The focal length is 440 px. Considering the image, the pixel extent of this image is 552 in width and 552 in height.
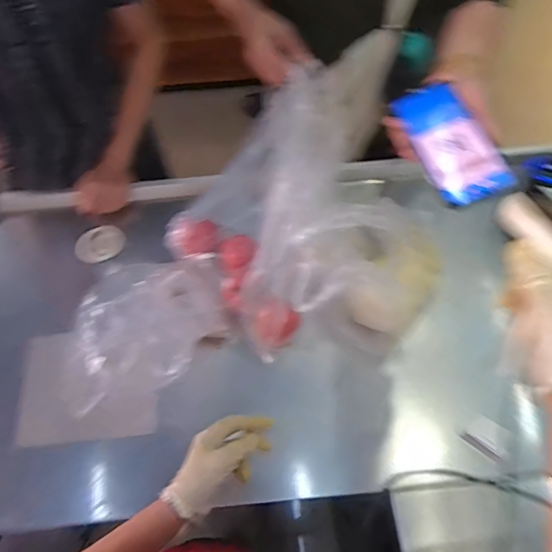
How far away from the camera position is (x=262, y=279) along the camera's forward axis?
2.105 ft

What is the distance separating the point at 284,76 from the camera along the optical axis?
2.220 ft

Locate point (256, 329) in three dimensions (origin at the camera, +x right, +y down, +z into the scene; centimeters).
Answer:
(-2.9, 8.1, 66.8)

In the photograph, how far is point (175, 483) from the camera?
493 mm

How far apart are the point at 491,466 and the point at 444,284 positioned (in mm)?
268

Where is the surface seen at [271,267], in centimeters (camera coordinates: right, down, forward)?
(-0.6, -1.1, 62.9)

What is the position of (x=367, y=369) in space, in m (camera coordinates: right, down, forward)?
(0.143, 0.146, 0.695)

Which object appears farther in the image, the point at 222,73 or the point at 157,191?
the point at 222,73

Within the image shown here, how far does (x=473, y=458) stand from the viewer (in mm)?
620

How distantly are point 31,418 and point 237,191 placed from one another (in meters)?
0.445

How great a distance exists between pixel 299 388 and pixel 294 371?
0.028 metres

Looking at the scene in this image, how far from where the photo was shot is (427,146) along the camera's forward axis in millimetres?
532

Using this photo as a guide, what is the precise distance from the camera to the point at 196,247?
0.728 metres

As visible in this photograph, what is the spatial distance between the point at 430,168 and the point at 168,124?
1.474 m

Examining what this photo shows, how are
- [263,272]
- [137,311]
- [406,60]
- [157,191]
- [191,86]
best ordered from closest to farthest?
1. [137,311]
2. [263,272]
3. [406,60]
4. [157,191]
5. [191,86]

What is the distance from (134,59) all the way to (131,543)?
67.7 centimetres

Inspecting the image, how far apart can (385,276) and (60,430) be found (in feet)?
1.640

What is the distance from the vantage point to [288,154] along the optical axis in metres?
0.637

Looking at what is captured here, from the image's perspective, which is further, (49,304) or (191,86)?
(191,86)

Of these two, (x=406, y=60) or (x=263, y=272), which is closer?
(x=263, y=272)

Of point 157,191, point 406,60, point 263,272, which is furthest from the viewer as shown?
point 157,191

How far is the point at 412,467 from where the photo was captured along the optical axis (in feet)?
2.058

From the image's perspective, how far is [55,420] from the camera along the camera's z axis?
0.621 metres
